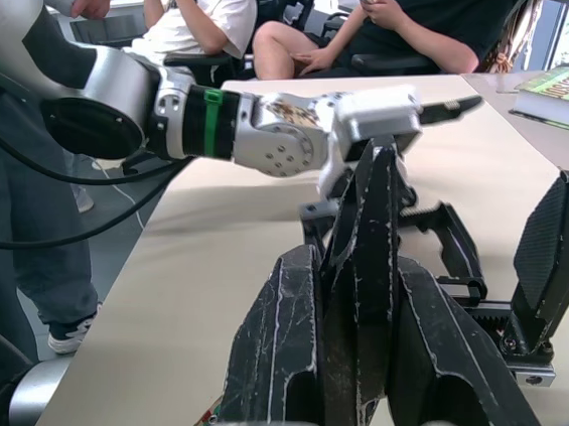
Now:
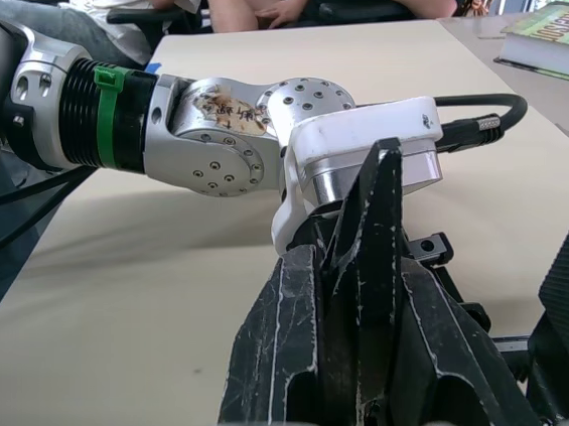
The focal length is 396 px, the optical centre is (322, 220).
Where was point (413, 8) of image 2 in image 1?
[438, 62]
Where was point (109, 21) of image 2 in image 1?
[164, 64]
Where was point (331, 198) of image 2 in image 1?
hidden
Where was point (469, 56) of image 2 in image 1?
[487, 108]
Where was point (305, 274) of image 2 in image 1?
on the gripper
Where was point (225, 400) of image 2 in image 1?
on the gripper
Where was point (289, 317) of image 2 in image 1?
on the gripper
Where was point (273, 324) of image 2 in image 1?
on the gripper
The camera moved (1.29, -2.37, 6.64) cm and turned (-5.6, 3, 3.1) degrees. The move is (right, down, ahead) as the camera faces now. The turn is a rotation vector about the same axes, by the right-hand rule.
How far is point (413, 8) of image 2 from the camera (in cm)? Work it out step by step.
In image 1: (438, 62)
Lens distortion: small
Corrected for the turn = (438, 62) rotated by (5.6, -3, -3.1) degrees = (411, 12)
Disparity in y = 12 − 8 = 4 px, too small to triangulate
Depth ≈ 103.0 cm
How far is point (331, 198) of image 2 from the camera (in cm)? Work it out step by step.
In image 1: hidden, so can't triangulate
Depth ≈ 12.6 cm
